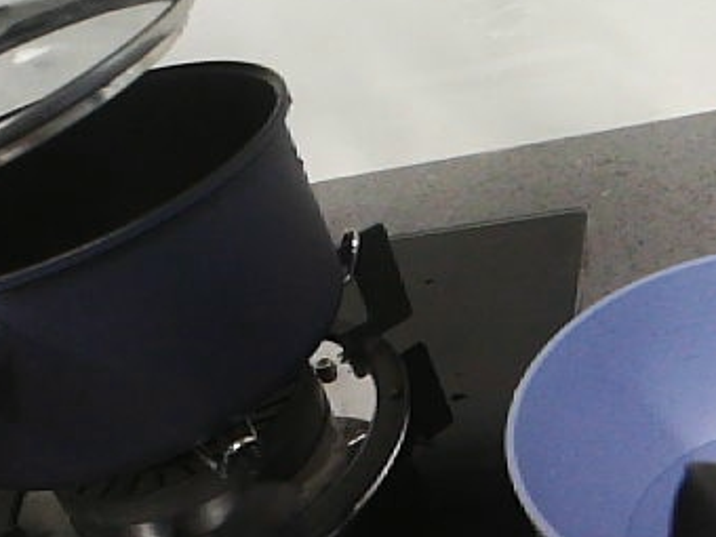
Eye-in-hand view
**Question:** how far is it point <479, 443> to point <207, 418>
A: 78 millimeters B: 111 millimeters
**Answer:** B: 111 millimeters

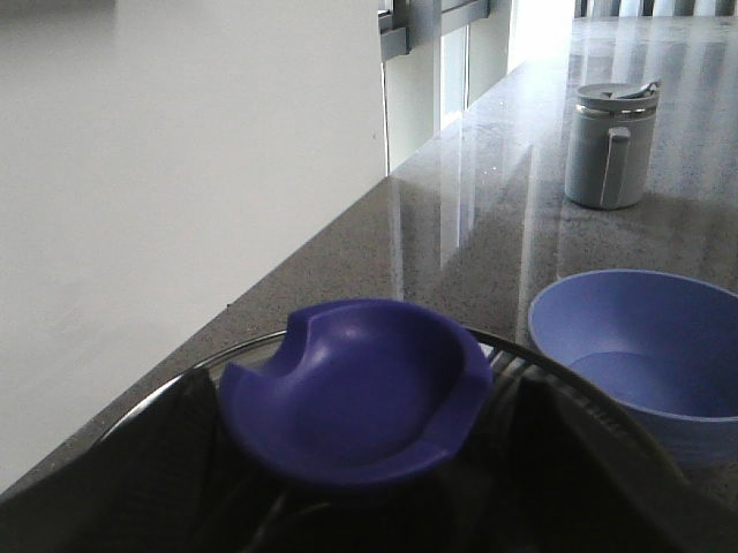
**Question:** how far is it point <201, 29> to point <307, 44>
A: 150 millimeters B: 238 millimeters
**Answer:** A: 150 millimeters

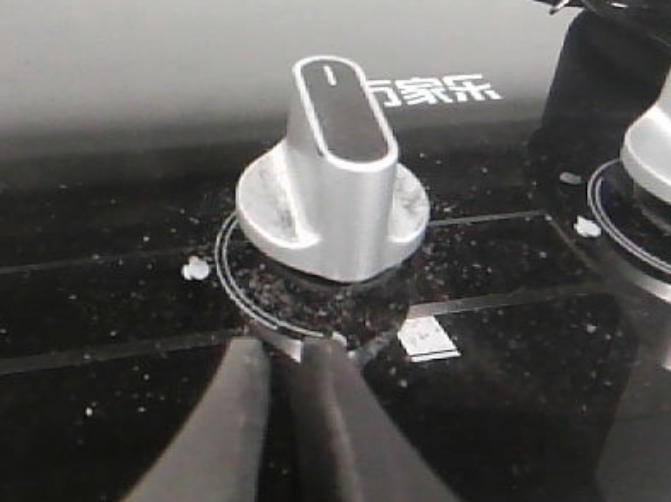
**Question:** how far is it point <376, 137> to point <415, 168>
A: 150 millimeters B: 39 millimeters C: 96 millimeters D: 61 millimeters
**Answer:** D: 61 millimeters

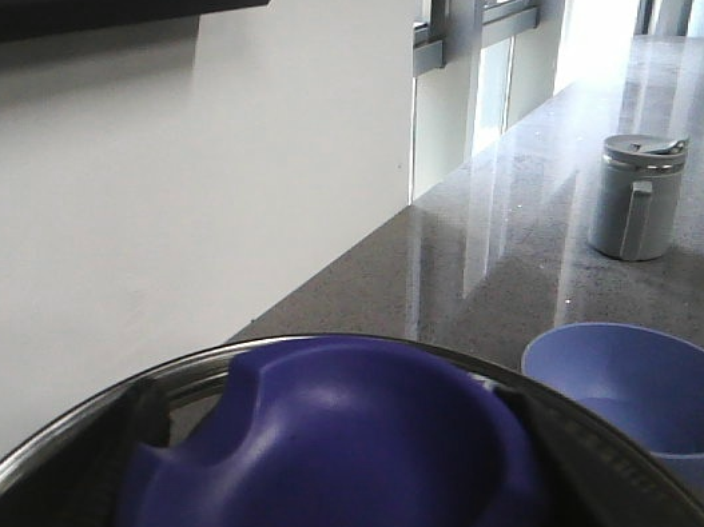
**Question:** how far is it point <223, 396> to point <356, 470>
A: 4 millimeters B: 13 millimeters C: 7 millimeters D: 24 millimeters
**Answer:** D: 24 millimeters

